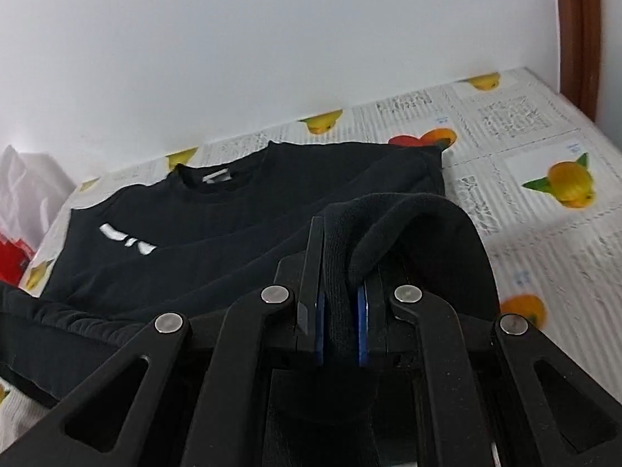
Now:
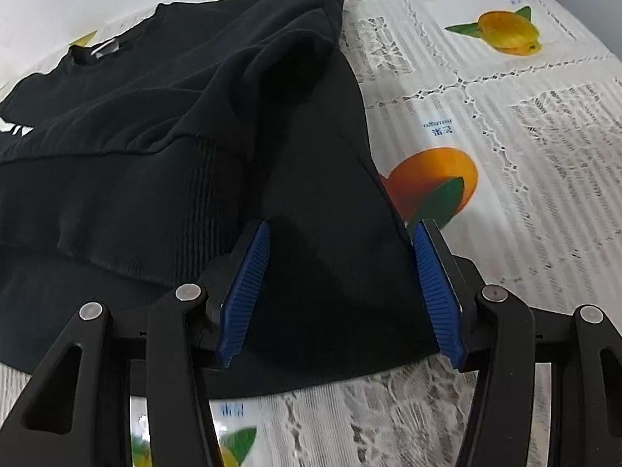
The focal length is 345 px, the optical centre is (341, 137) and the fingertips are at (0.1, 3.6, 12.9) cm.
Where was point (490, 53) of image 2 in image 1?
[557, 207]
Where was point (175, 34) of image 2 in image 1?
[291, 179]
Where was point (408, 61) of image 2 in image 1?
[496, 219]
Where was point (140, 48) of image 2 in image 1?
[257, 186]
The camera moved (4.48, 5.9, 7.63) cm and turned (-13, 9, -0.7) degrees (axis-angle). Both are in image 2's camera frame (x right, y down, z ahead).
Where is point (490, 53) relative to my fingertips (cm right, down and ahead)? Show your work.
Same point in image 1: (557, 207)
Lens distortion: too large to triangulate
Depth ≈ 21.5 cm
Right of the camera ≈ 10.2 cm
Down from the camera ≈ -5.8 cm
Offset = (right, down, depth) − fingertips = (10.2, -5.8, 21.5) − (0.1, 3.6, 12.9) = (10.1, -9.4, 8.6) cm
Between the fingers? no
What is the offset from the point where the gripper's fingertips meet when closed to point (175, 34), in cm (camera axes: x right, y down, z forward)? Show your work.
Same point in image 1: (291, 179)
Lens distortion: too large to triangulate
Depth ≈ 25.9 cm
Right of the camera ≈ -14.1 cm
Down from the camera ≈ -8.7 cm
Offset = (right, down, depth) − fingertips = (-14.1, -8.7, 25.9) − (0.1, 3.6, 12.9) = (-14.2, -12.3, 13.0) cm
Between the fingers? no
